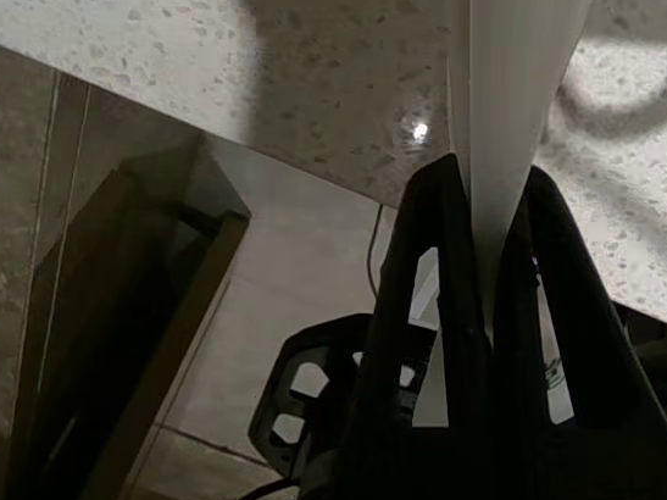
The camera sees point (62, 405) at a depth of 107.7 cm.
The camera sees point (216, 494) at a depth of 200.9 cm.
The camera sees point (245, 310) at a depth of 157.0 cm.
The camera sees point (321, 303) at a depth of 150.8 cm.
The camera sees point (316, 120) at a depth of 24.1 cm.
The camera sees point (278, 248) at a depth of 144.9 cm.
